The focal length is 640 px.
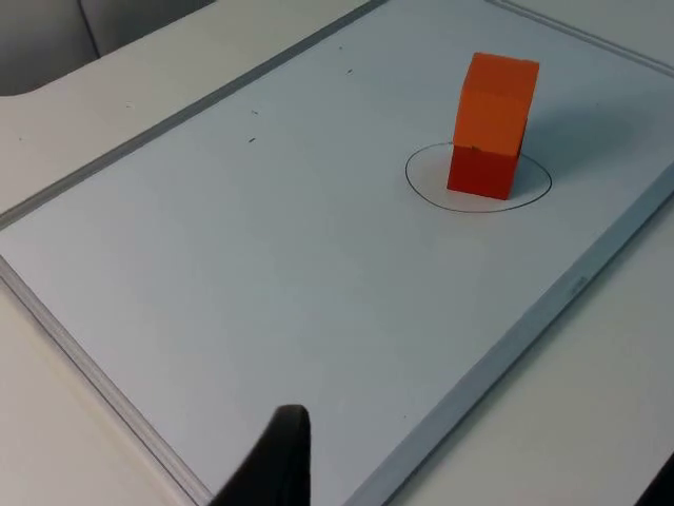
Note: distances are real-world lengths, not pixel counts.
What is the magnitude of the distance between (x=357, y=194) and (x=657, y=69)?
13.37 inches

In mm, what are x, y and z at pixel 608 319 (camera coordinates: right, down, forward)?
(188, 39, 459)

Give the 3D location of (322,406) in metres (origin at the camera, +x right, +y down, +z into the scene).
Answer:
(-0.012, 0.093, 0.425)

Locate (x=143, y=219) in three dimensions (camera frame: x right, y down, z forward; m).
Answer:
(-0.166, -0.038, 0.545)

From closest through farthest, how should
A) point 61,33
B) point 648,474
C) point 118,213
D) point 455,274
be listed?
point 648,474 → point 455,274 → point 118,213 → point 61,33

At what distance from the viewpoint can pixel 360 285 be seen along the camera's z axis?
1.595 feet

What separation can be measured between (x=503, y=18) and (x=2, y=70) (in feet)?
1.82

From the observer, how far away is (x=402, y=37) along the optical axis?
2.293ft

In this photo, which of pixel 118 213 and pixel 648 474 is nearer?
pixel 648 474

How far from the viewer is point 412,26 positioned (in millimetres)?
712

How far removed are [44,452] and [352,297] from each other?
0.750 ft

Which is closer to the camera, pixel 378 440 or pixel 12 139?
pixel 378 440

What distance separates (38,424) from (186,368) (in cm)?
10.1

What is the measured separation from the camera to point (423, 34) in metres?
0.70

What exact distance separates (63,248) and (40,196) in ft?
0.24

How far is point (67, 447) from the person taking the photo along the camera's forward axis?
42.0 centimetres

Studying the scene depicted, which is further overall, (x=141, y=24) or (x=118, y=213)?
(x=141, y=24)

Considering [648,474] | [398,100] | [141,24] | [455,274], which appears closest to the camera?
[648,474]

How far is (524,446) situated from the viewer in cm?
40.3

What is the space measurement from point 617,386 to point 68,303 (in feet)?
1.30

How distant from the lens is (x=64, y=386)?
17.69 inches

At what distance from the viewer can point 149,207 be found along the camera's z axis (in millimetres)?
554

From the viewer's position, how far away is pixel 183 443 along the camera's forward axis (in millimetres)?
415
